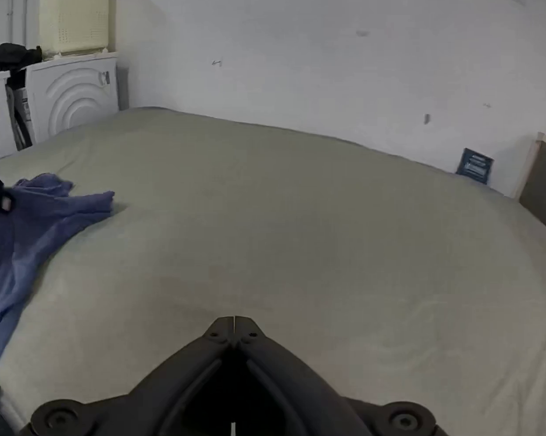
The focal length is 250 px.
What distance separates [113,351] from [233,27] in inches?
48.19

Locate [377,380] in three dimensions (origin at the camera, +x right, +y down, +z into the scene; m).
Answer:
(0.122, 0.179, 0.228)

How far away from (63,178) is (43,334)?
0.45m

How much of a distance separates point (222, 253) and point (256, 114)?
0.92 metres

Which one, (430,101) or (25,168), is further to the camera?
(430,101)

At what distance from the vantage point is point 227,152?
0.70 meters

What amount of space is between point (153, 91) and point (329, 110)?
0.95m

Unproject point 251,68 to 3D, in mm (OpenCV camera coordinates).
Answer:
(-77, -673, 990)

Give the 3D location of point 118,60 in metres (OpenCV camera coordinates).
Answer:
(-0.901, -0.961, 1.105)

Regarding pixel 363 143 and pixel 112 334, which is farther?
pixel 363 143

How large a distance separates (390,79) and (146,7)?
1284 mm

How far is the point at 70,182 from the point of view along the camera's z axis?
0.45 m

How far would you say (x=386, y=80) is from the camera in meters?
0.87

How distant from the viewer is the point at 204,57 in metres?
1.00

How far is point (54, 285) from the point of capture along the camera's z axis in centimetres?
24.3

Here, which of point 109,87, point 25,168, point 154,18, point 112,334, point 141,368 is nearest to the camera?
point 141,368

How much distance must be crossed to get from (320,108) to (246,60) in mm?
397

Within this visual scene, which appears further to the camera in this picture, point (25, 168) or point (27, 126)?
point (27, 126)

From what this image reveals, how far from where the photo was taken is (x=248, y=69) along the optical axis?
99.6cm

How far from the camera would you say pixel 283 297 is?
0.31 meters

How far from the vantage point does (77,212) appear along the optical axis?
1.092ft

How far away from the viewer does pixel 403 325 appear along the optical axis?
291 mm

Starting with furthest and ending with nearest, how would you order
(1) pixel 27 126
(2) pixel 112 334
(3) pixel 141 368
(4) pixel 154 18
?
(4) pixel 154 18 → (1) pixel 27 126 → (2) pixel 112 334 → (3) pixel 141 368
